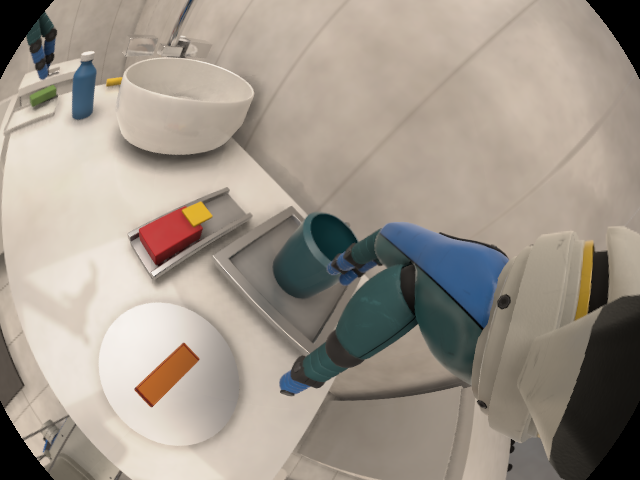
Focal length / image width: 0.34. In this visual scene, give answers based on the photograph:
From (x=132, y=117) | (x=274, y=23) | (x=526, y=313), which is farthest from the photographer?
(x=274, y=23)

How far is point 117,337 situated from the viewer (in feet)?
0.524

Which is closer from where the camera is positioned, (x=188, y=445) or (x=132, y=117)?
(x=188, y=445)

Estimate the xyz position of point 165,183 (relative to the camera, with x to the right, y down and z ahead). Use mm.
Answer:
(-299, -109, 334)

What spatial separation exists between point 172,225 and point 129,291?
118 millimetres

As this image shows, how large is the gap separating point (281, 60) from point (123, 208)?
498mm

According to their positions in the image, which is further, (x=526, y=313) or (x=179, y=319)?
(x=179, y=319)

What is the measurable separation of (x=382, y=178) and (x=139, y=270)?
50.0cm

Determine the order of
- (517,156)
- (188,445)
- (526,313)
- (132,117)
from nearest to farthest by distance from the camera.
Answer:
(526,313), (188,445), (132,117), (517,156)

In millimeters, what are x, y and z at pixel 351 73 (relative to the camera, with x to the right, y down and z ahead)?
(70, -368, 375)

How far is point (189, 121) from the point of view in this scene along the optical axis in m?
0.295

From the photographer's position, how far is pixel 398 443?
0.520 m

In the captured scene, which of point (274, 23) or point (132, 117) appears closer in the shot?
point (132, 117)

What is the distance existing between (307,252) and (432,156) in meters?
0.334

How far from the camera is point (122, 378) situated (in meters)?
0.137

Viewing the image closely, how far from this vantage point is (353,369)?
0.880 metres

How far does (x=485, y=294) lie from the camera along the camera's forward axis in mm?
46

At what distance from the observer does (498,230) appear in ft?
1.242

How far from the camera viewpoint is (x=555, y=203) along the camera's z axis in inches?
10.77

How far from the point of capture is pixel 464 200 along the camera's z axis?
0.395 metres

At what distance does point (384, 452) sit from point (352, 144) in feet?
3.460

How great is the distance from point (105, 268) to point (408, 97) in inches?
24.18

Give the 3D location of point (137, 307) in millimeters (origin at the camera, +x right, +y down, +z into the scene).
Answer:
(-234, 87, 198)
